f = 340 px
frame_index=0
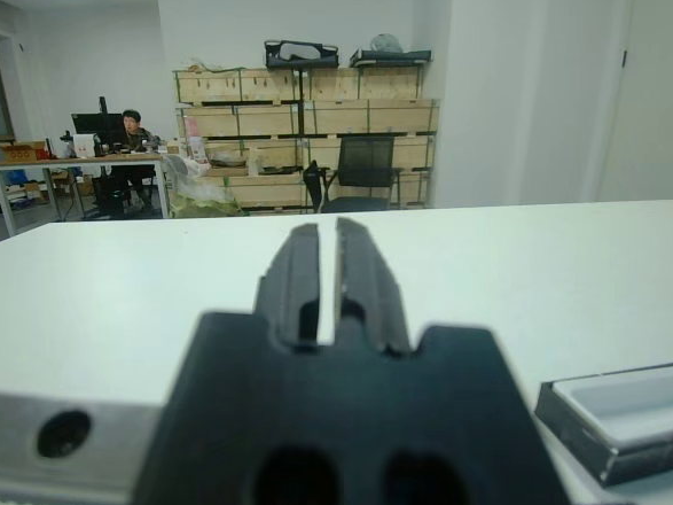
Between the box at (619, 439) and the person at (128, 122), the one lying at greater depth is the person.
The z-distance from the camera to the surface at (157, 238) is 0.57 meters.
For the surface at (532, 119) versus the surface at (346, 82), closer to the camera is the surface at (532, 119).
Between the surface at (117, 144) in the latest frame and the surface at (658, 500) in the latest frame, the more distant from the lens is the surface at (117, 144) in the latest frame.
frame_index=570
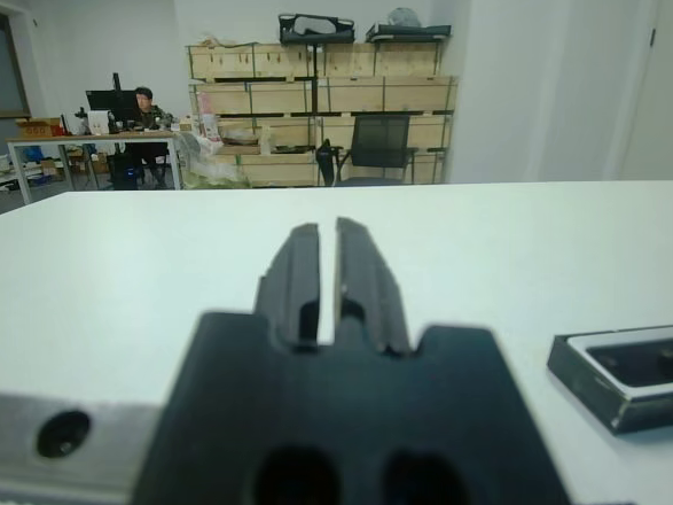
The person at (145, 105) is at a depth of 2.78 meters.
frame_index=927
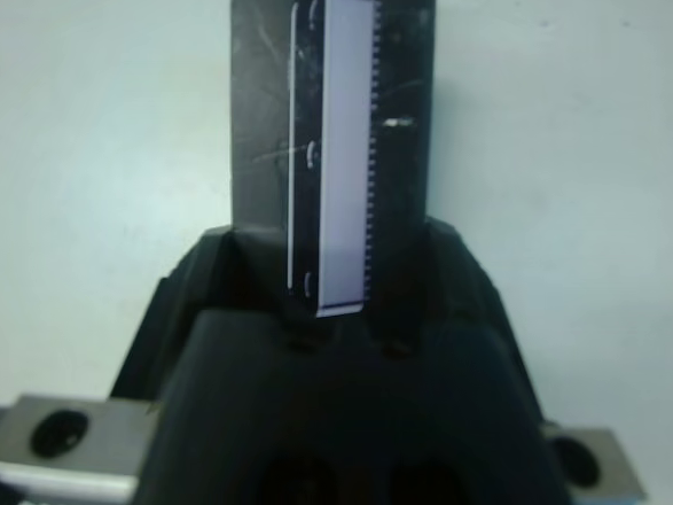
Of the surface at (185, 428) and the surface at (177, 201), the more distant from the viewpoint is the surface at (177, 201).
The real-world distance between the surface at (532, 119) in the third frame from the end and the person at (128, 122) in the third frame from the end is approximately 3.03 meters.
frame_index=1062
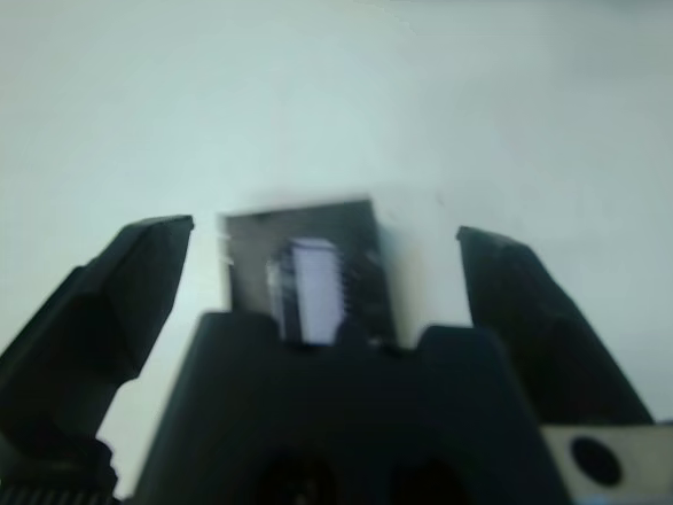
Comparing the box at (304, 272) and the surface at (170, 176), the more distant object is the surface at (170, 176).
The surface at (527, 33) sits 0.17 meters from the camera.
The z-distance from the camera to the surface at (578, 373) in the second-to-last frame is 0.14 meters.
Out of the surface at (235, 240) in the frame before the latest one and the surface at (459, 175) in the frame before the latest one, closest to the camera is the surface at (235, 240) in the frame before the latest one.
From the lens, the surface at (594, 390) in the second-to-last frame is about 0.14 meters away.
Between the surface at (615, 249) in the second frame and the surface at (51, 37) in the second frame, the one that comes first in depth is the surface at (615, 249) in the second frame.
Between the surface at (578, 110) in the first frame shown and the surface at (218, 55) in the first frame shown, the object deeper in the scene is the surface at (218, 55) in the first frame shown.
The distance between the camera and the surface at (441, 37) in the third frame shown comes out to 0.15 meters.
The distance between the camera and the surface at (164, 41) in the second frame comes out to 3.34 meters.
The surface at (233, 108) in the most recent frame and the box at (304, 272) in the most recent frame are 0.10 meters apart.
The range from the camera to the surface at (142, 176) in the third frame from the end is 2.95 meters.
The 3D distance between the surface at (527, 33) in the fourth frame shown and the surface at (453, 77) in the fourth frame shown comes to 0.04 meters.
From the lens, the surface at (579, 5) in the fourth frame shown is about 0.17 meters away.
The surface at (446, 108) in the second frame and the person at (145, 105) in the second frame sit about 2.40 meters from each other.
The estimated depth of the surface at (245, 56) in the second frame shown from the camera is 2.39 meters.
